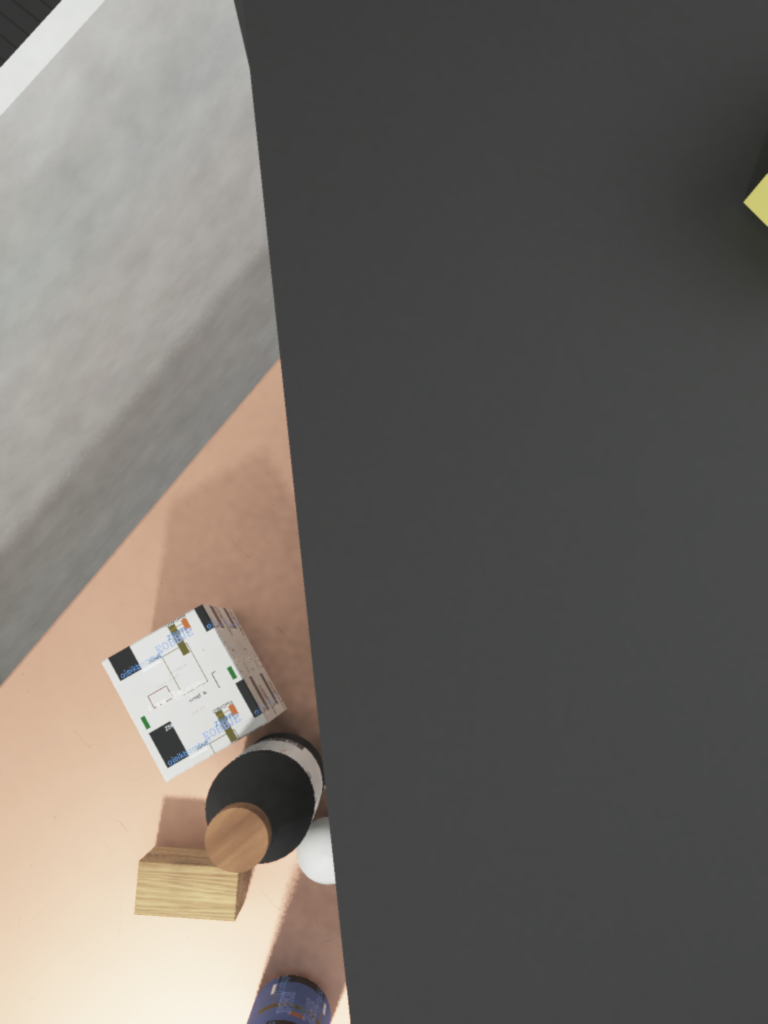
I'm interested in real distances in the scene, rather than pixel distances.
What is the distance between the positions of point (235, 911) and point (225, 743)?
0.442ft

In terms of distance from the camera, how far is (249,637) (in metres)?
0.749

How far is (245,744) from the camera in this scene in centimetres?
74.1

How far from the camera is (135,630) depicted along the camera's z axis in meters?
0.749

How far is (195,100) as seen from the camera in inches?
32.71

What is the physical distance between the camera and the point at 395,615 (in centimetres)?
19.2

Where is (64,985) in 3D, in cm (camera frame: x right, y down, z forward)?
(-21.4, 31.8, 72.2)

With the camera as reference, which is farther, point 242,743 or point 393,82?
point 242,743

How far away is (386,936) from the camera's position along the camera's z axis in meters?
0.186

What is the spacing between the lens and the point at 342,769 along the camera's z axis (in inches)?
7.45

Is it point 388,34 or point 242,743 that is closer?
point 388,34

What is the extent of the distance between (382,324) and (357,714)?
71mm

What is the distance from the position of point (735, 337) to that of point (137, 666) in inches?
19.23

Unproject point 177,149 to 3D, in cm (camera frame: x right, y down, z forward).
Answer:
(-16.5, -29.0, 86.1)

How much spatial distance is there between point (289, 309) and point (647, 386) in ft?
0.221

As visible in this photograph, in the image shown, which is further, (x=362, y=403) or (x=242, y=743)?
(x=242, y=743)

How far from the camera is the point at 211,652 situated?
624mm
